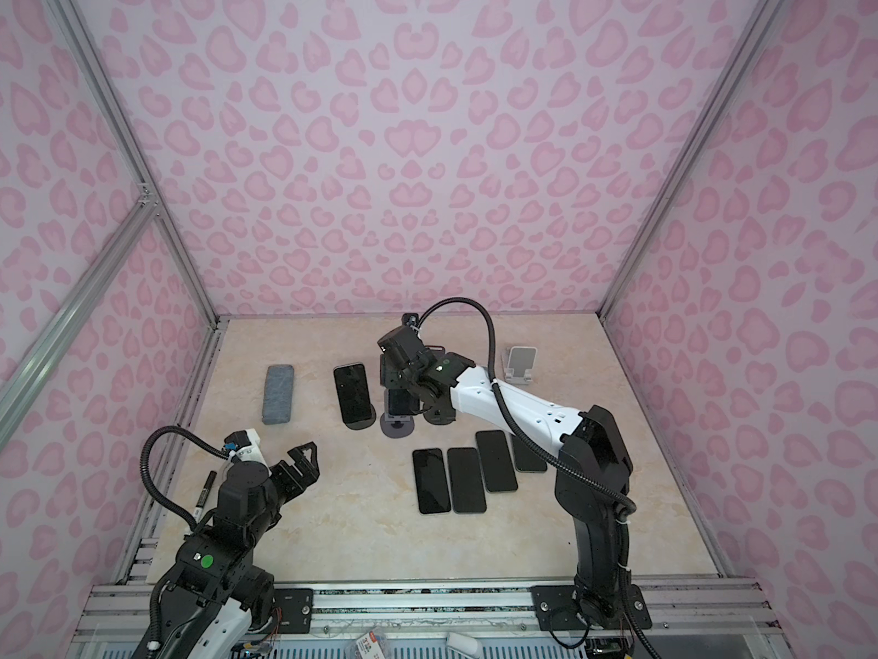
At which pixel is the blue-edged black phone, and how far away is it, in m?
(468, 495), 0.875 m
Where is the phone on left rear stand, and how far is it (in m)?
(351, 380), 0.910 m
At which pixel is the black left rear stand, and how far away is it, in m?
(356, 416), 0.943 m
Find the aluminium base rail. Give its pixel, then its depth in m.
(728, 613), 0.748 m
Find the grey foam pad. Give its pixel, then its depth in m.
(277, 392), 1.020 m
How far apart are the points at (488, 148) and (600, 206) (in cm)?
32.6
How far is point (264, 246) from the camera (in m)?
1.08
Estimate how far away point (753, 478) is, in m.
0.79
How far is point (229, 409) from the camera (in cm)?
102.3
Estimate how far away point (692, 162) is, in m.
0.89
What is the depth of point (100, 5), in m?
0.71
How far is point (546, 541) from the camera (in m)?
0.83
